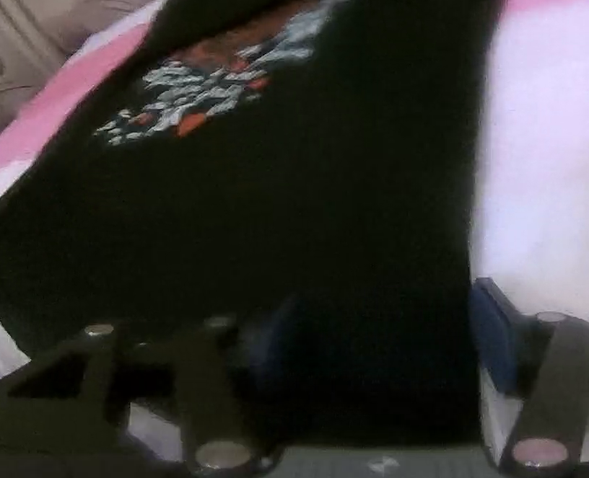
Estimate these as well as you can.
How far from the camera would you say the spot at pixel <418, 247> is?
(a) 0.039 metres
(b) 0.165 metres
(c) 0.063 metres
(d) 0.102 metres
(b) 0.165 metres
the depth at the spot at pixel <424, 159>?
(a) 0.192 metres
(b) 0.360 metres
(a) 0.192 metres
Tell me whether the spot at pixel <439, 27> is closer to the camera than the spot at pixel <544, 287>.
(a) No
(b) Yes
(a) No
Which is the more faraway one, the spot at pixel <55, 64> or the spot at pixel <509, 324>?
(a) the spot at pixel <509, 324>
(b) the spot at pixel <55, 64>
(b) the spot at pixel <55, 64>
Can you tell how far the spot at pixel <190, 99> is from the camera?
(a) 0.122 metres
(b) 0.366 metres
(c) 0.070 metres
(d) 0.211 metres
(b) 0.366 metres
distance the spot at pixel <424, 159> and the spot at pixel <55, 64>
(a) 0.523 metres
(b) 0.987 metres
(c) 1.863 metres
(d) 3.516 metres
(b) 0.987 metres
